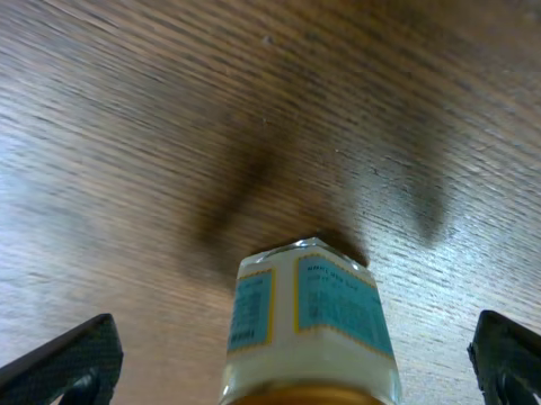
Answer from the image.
Lateral shift needed to align the end effector with the container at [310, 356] (mm)?

3 mm to the right

What depth would a depth sensor at the camera report for the container (mm)?

About 72 mm

